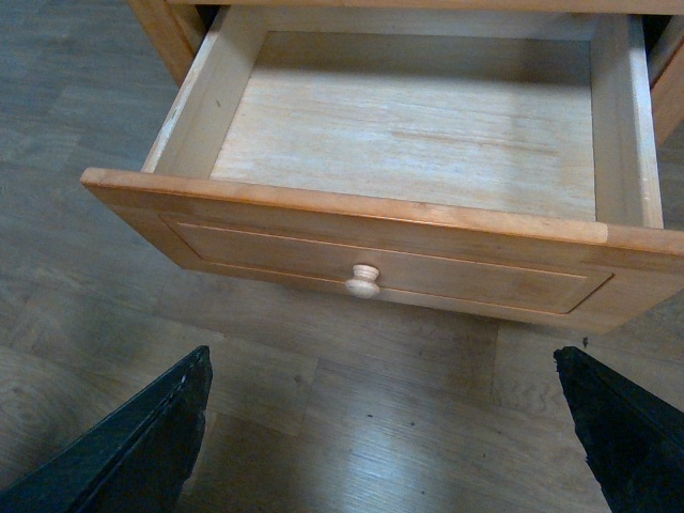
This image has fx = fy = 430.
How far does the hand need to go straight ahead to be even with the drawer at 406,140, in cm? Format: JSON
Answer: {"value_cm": 31.1}
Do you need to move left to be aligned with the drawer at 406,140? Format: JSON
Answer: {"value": false}
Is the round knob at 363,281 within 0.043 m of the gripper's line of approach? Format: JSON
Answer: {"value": false}
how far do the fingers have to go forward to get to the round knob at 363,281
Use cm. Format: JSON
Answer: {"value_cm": 17.0}
